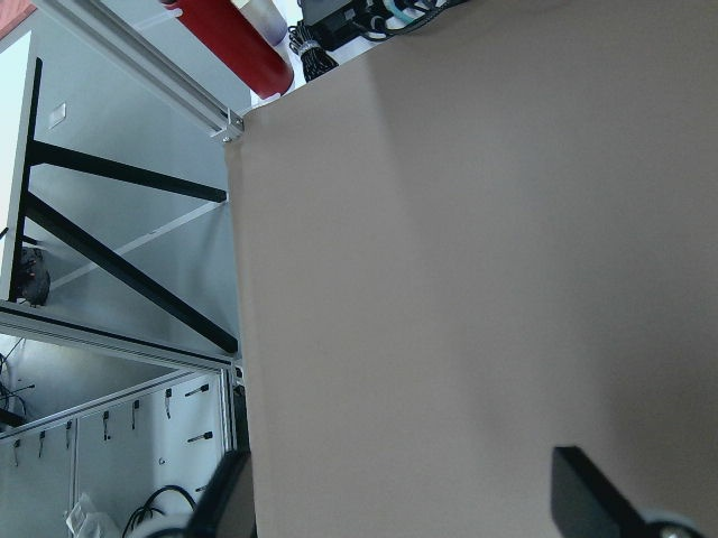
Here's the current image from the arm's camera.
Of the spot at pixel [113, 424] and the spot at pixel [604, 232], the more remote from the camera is the spot at pixel [113, 424].
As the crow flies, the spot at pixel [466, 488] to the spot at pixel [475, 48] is 42.5 centimeters.
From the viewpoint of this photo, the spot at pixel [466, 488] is 41.4 centimeters away.
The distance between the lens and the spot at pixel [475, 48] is 54.2 centimeters.
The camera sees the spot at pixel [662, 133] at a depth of 43.7 centimeters.
